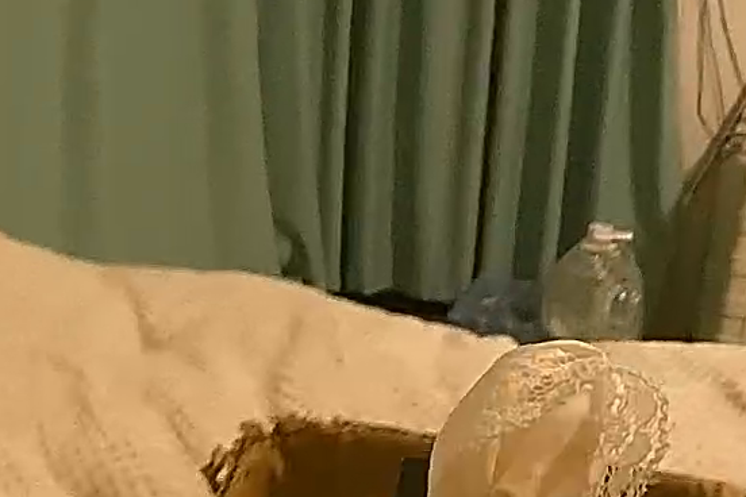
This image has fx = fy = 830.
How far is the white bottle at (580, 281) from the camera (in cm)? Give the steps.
Physical size ≈ 22.2 cm
Opposite edges: (543, 281), (641, 281)
Size in pixels = 641 − 543 = 98 px
Distance = focal length × physical size ÷ size in pixels = 830 × 22.2 ÷ 98 = 188.0 cm
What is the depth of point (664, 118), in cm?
216.4
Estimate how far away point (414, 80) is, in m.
2.26
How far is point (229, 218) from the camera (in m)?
1.61
